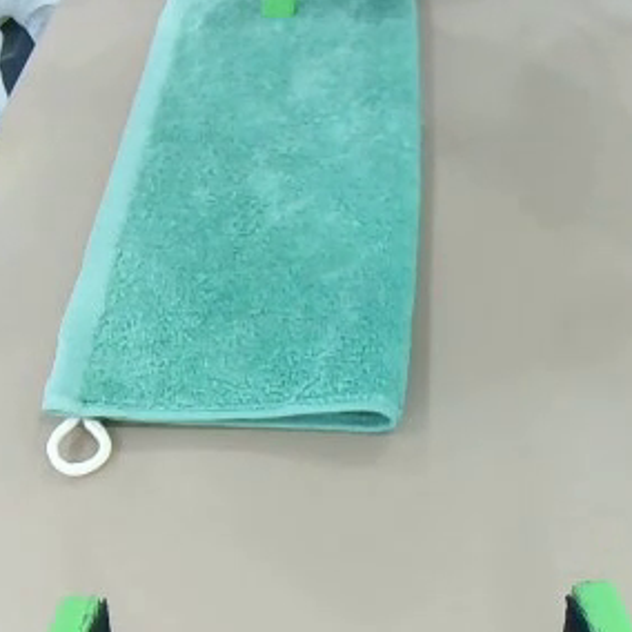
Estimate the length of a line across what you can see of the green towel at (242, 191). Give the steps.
True span ≈ 17.7 cm
Edges: (108, 185), (419, 199)
Apparent span = √((419 - 108)² + (199 - 185)²) = 311 px
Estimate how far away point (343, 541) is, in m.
0.34
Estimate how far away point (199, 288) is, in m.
0.41
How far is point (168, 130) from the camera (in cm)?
46.3
